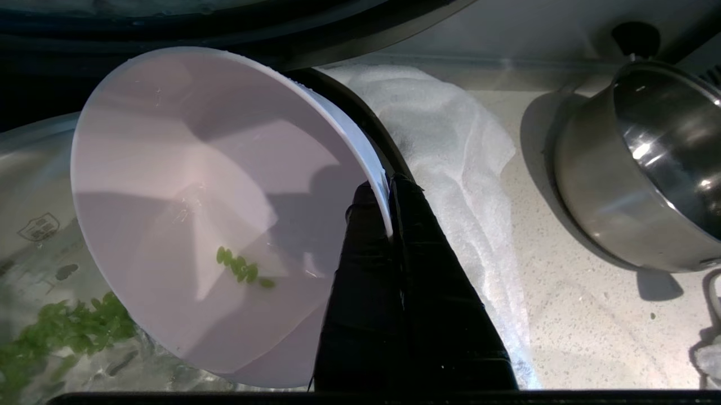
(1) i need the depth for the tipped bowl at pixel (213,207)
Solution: 193 millimeters
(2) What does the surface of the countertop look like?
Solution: It is pale with small dark speckles.
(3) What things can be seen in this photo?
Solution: White bowl, green pieces, metal pot, white cloth, black gripper fingers, speckled countertop
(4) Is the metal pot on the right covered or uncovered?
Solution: Uncovered
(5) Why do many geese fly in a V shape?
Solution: Flying in a V helps them save energy by using the lift from the bird in front.
